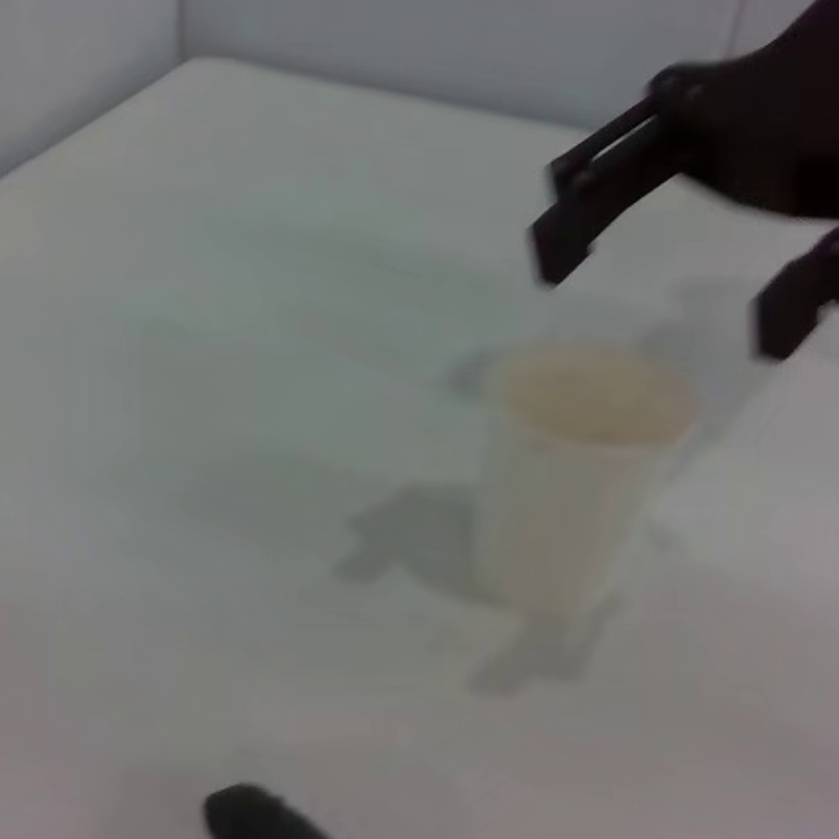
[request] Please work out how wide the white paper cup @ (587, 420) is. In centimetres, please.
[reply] 5.8
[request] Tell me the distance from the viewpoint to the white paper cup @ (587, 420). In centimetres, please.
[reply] 43.8
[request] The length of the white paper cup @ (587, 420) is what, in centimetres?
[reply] 10.2
